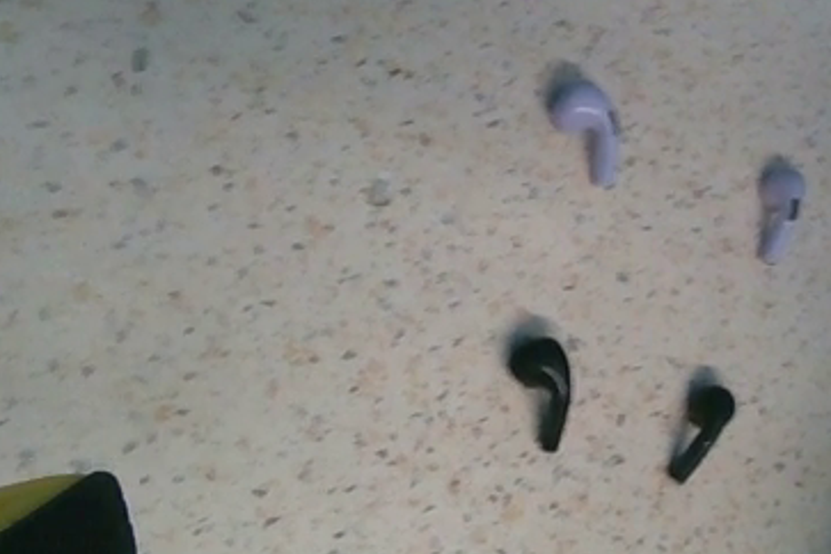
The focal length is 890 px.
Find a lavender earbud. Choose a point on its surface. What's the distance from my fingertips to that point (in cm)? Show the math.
Where the fingertips would meet: pixel (554, 525), depth ≈ 9.3 cm
Lavender earbud: pixel (580, 108), depth ≈ 25.2 cm
Ahead = object depth - fingertip depth = 25.2 - 9.3 = 15.9 cm
Right of the fingertips ≈ 0.9 cm
Down from the fingertips ≈ -5.9 cm
Straight-line distance = sqrt(ahead^2 + right^2 + down^2) = sqrt(15.9^2 + 0.9^2 + (-5.9)^2) = 17.0 cm
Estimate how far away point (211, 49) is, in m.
0.208
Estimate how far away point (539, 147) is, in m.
0.256
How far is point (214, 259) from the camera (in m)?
0.205
